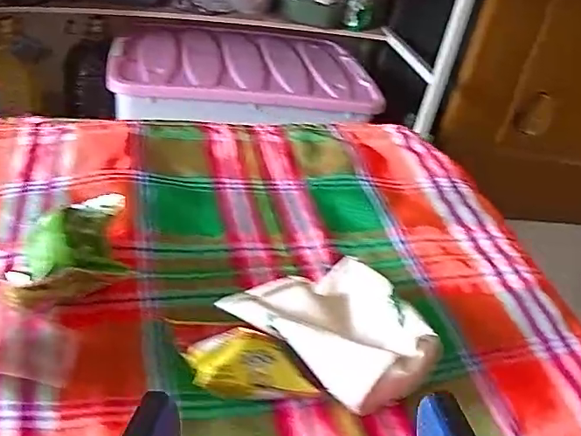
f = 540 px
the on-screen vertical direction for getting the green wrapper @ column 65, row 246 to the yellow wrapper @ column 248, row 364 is down
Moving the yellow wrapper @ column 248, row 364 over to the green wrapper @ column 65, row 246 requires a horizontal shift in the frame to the left.
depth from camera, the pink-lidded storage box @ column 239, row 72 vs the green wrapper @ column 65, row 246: farther
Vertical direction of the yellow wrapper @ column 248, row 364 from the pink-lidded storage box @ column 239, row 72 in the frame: down
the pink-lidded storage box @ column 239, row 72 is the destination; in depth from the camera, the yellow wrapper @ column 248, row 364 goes farther
